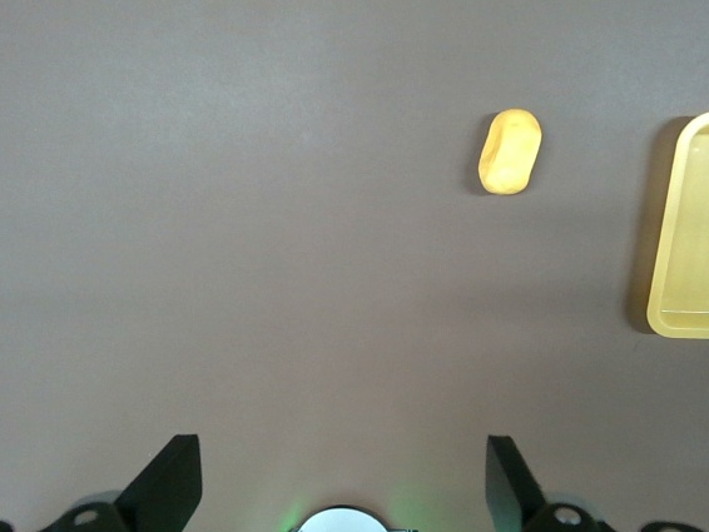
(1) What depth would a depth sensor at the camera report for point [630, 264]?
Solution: 569 millimeters.
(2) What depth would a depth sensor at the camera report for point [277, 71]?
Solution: 564 millimeters.
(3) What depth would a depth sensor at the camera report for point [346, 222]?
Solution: 595 millimeters.
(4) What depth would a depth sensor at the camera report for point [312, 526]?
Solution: 685 millimeters.
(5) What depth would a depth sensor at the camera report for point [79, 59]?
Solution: 583 millimeters.
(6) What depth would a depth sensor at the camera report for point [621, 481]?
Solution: 632 millimeters.
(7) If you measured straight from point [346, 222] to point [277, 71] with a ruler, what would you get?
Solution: 188 millimeters.
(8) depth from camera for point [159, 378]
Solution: 669 millimeters.
